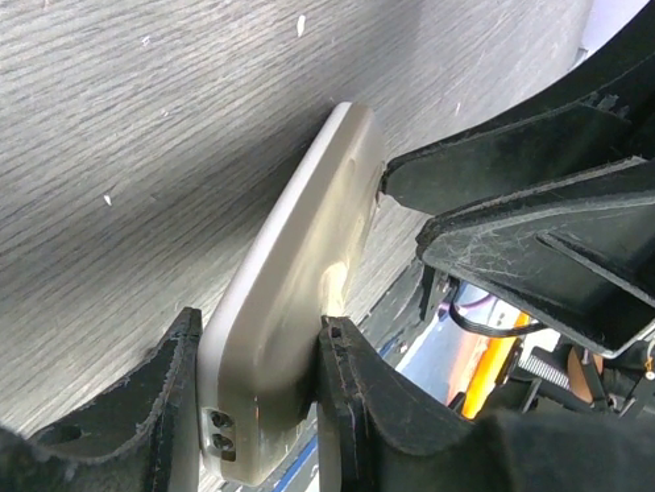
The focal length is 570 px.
depth from camera for the surface at (133, 313)
I need it in metres.
Answer:
roughly 0.153 meters
Tell which is farther away: the surface at (360, 445) or the surface at (326, 111).
Answer:
the surface at (326, 111)
Compute the norm of the vector from the surface at (98, 25) to the surface at (170, 293). I need it in metres.
Answer:
roughly 0.080 meters
Find which of the surface at (98, 25) and the surface at (170, 293) lies farther from the camera.
Answer:
the surface at (170, 293)
Has the surface at (357, 290) got more than 0.2 meters of space between it and the camera?
Answer:
yes
